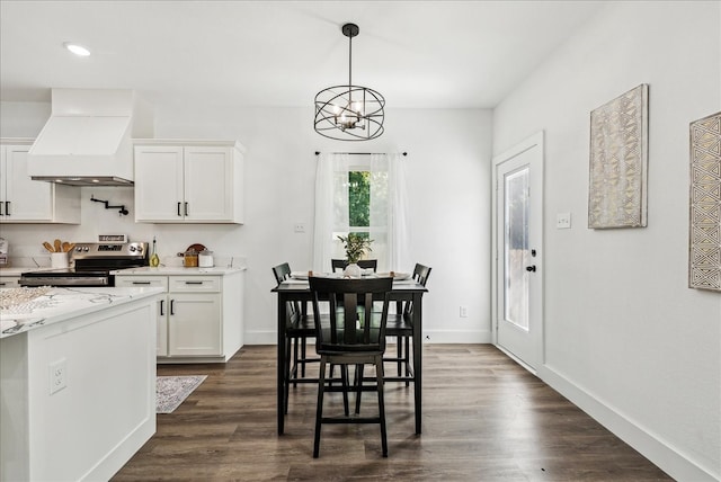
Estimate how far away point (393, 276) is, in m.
2.850
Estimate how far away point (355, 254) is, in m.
2.672
